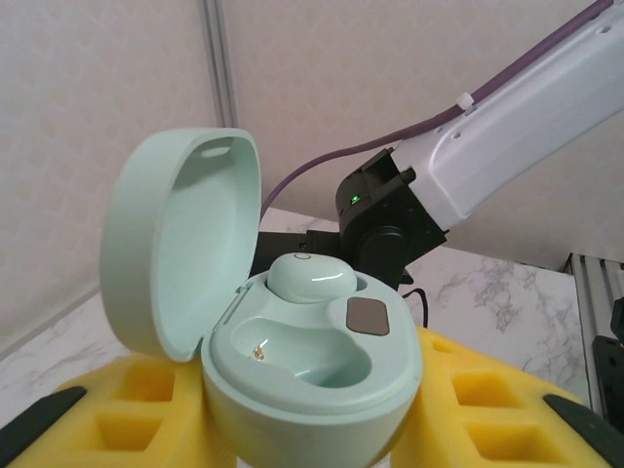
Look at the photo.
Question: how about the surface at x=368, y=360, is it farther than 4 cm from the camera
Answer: Yes.

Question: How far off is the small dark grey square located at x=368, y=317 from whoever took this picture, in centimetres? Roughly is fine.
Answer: 8

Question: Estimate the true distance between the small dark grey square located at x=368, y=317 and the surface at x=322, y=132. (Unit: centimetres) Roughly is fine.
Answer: 75

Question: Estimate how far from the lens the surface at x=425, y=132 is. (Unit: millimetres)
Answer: 267

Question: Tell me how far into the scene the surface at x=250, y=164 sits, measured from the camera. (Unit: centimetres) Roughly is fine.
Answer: 9

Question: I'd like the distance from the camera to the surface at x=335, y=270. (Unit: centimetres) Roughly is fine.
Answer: 9

